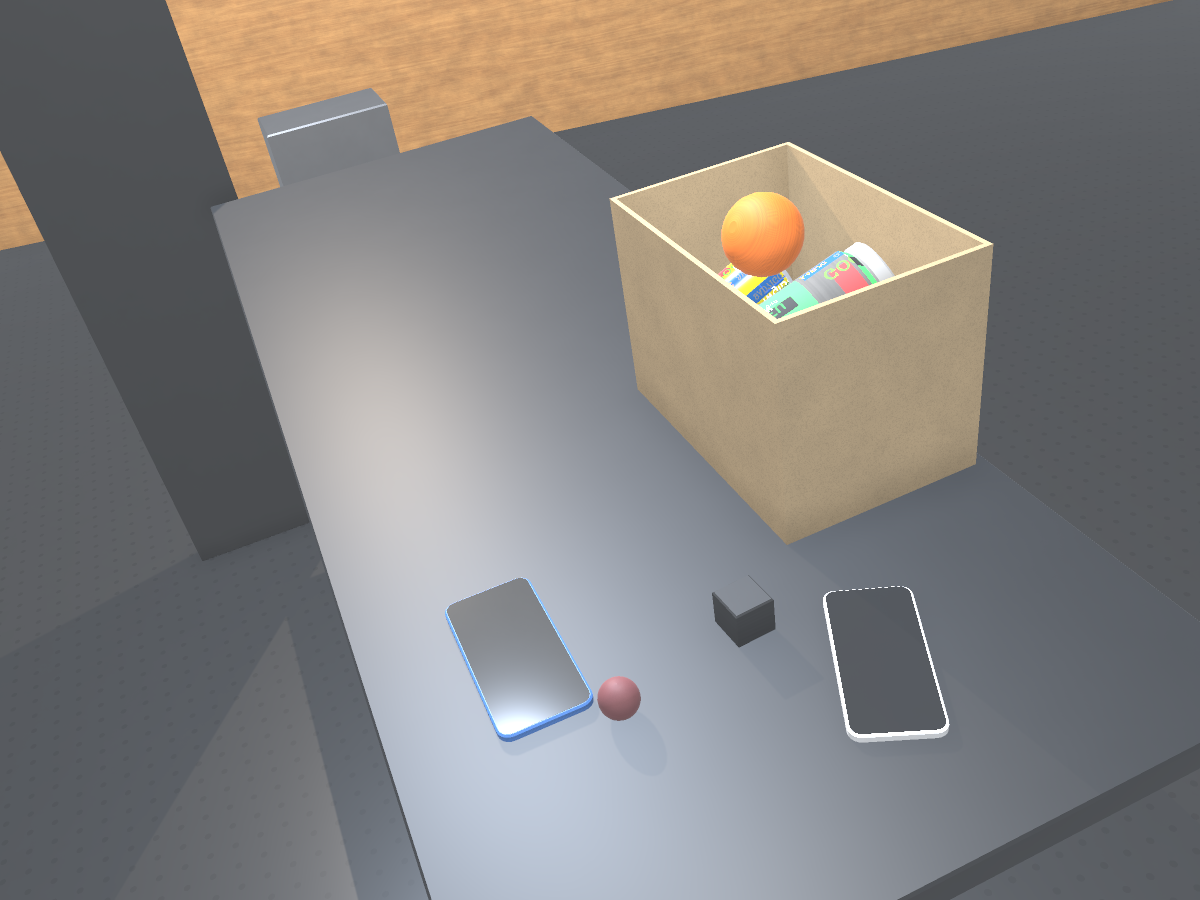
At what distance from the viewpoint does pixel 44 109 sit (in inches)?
64.82

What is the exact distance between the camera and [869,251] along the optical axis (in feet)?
2.89

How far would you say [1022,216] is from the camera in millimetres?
2852

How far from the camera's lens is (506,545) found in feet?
3.18

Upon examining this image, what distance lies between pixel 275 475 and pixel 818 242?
139.0 centimetres

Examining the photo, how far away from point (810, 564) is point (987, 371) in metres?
1.58

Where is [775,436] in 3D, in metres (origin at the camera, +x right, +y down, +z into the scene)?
(0.142, -0.011, 0.858)

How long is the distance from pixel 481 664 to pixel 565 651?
6.8cm

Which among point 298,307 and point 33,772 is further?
point 33,772

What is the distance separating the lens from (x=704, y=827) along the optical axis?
0.71 metres

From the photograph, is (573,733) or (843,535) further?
(843,535)

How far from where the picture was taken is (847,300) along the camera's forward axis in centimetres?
80.5

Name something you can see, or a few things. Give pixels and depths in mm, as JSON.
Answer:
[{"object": "ball", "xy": [619, 698], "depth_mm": 770}, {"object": "phone", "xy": [517, 659], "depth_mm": 842}]

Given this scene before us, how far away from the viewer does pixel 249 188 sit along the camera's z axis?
3.81m

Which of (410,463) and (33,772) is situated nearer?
(410,463)

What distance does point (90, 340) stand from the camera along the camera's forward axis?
307.0 centimetres

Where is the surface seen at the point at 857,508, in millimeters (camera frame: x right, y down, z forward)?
(226, 51, 930)

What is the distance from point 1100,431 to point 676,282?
1471 mm
